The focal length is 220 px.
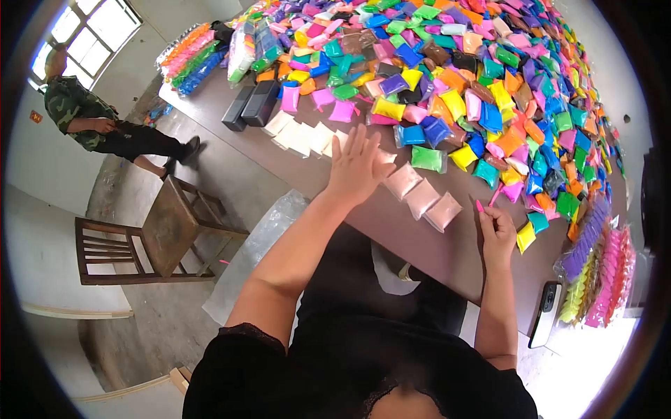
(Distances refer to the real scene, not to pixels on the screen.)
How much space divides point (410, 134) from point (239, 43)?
61.5 centimetres

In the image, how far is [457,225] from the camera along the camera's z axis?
368 mm

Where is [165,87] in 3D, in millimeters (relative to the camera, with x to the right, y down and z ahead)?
(-842, -583, 717)

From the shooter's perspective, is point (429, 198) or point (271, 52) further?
point (271, 52)

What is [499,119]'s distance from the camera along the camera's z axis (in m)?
0.33

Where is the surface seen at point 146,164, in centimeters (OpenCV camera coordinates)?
(-140.4, -28.6, 114.6)

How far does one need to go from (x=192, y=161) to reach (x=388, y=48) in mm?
1488

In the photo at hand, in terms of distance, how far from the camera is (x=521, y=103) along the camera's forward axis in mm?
293

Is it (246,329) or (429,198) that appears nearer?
(246,329)

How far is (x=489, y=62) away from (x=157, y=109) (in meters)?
2.69

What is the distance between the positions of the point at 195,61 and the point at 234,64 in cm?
28.3

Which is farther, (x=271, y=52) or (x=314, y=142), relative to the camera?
(x=271, y=52)

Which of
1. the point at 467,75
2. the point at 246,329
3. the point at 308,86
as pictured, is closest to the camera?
the point at 246,329

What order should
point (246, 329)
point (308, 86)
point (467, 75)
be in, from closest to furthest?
point (246, 329), point (467, 75), point (308, 86)

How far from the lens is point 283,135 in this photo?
0.48m

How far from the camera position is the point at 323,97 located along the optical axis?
47.8 centimetres

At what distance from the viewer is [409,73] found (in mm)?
411

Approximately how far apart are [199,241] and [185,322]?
23.93 inches

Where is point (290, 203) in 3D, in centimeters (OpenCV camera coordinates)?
(-19.6, 0.2, 98.2)

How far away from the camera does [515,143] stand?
320 mm

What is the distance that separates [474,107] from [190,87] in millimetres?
932

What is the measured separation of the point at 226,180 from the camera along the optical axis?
49.99 inches

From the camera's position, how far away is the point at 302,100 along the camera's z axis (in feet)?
1.68
